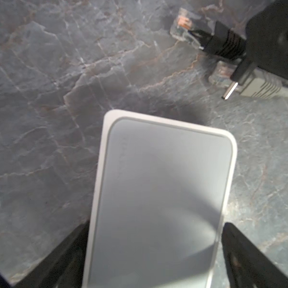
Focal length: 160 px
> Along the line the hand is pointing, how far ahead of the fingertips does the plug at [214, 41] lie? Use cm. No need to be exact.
Approximately 4 centimeters.
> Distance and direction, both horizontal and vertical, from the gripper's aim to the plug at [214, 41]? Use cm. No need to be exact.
4 centimeters to the right and 9 centimeters up, roughly.
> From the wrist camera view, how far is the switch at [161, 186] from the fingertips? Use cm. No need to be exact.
My estimate: 3 centimeters.
